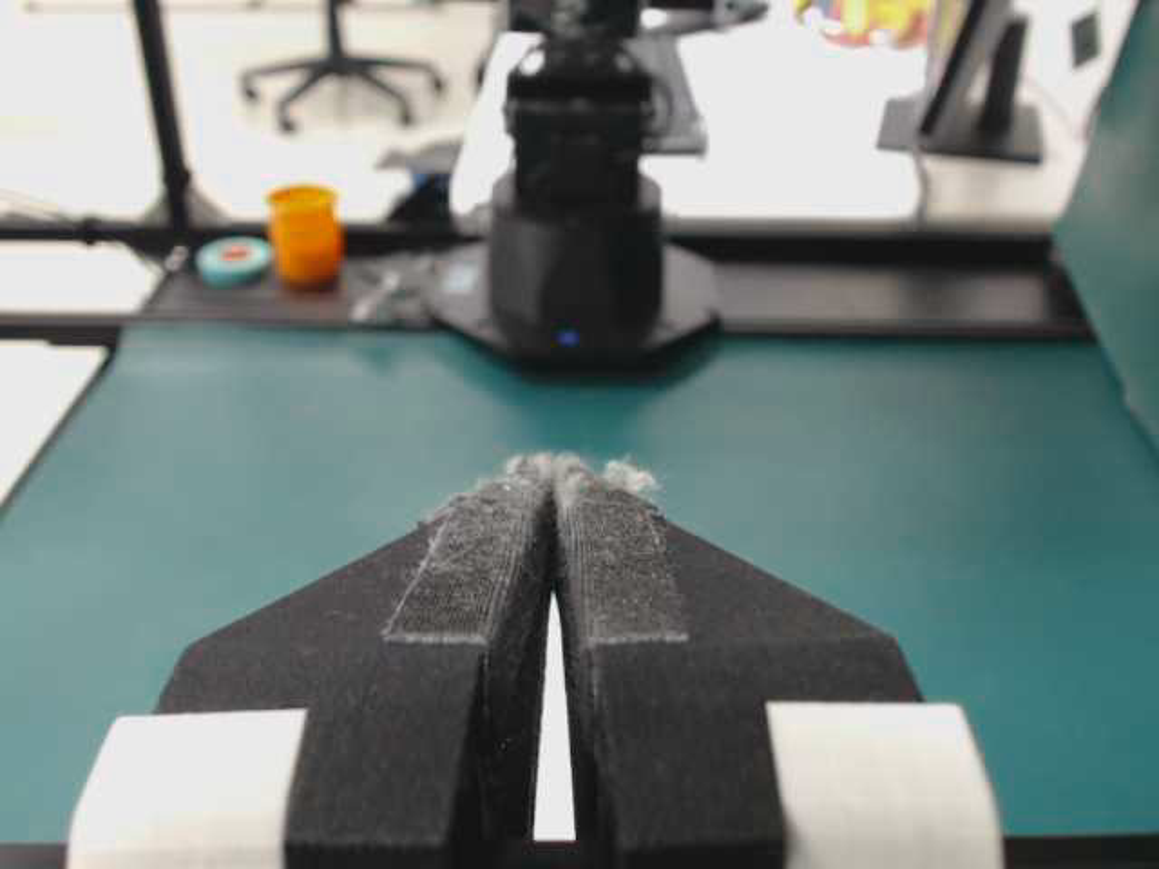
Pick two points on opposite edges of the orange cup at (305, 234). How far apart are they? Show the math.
Real size ~ 5.6 cm
Edges: (270, 239), (340, 230)
Size in the image = sqrt((340 - 270)**2 + (239 - 230)**2) = 71 px
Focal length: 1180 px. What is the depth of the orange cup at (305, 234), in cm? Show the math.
Depth = focal length * real size / size in the image = 1180 * 5.6 / 71 = 93.1 cm
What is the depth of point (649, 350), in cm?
80.9
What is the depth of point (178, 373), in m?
0.814
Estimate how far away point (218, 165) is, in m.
1.148
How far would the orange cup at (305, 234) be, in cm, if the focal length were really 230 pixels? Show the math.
Depth = focal length * real size / size in the image = 230 * 5.6 / 71 = 18.1 cm
